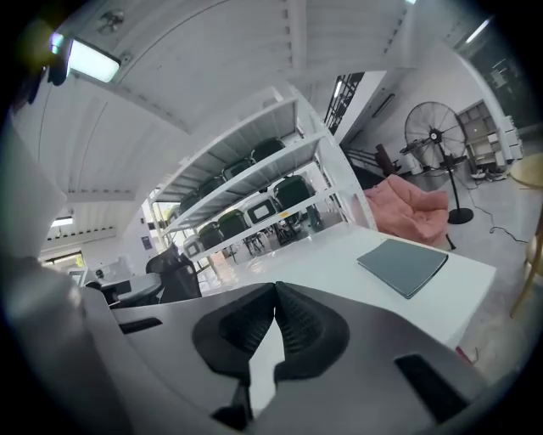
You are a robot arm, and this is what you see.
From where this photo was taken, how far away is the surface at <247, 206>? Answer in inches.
About 55.3 inches
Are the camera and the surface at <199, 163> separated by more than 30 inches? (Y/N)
Y
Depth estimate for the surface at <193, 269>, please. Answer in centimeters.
About 97.8 centimeters
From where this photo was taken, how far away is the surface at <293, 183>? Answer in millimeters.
About 1282 millimeters
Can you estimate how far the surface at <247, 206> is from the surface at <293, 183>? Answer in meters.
About 0.551 meters
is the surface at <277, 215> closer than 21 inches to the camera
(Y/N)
N
